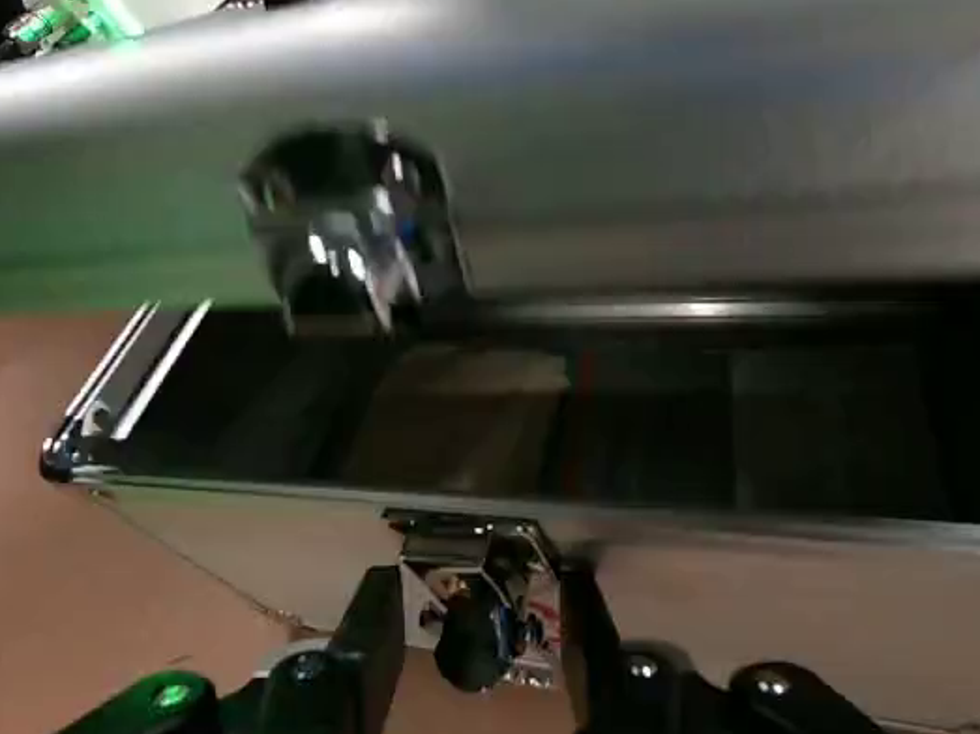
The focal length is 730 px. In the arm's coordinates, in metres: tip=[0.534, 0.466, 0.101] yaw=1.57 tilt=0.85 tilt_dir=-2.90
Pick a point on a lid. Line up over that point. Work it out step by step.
Lid: at (711, 135)
Going straight down, the gripper lands at: (485, 597)
Offset right in the image ≈ 0.060 m
Offset up in the image ≈ 0.028 m
Image right, in the arm's axes = (cos(yaw), sin(yaw)) = (cos(1.57), sin(1.57)) = (0.001, 1.000)
Image up, in the arm's axes = (-sin(yaw), cos(yaw)) = (-1.000, 0.001)
Move = offset right * image right + offset up * image up = 0.060 * (0.001, 1.000) + 0.028 * (-1.000, 0.001) = (-0.028, 0.060) m
Target = tip + move = (0.534, 0.466) + (-0.028, 0.060) = (0.506, 0.526) m
Length of the move = sqrt((-0.028)^2 + 0.060^2) = 0.066 m
Lined up before the move (within 0.02 m)? 0.066 >= 0.02, so no
